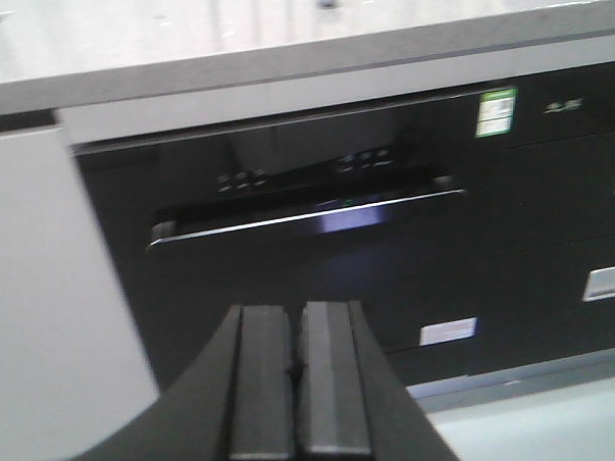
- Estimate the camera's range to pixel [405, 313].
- 35.9 in.
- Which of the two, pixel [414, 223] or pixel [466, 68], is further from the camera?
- Pixel [414, 223].
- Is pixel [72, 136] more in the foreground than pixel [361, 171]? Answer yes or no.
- Yes.
